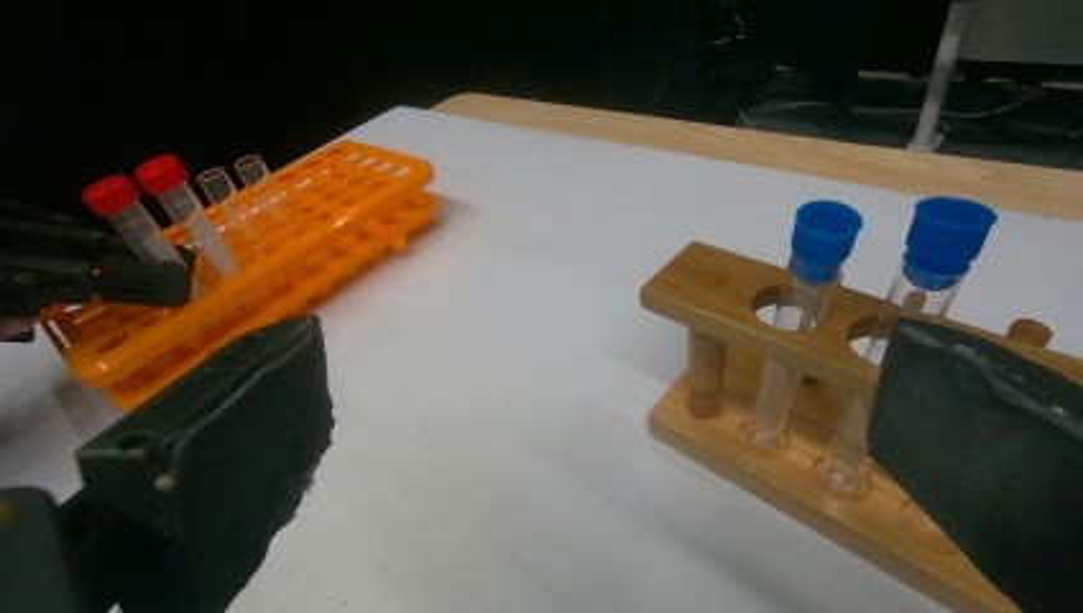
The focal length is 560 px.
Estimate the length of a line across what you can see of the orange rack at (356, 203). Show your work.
True size ≈ 24.0 cm
Edge pixels: (69, 364), (431, 164)
Size in pixels = √((431 − 69)² + (364 − 164)²) = 414 px
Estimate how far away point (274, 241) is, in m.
0.349
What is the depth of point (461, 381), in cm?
29.4
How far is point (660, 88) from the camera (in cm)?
151.4
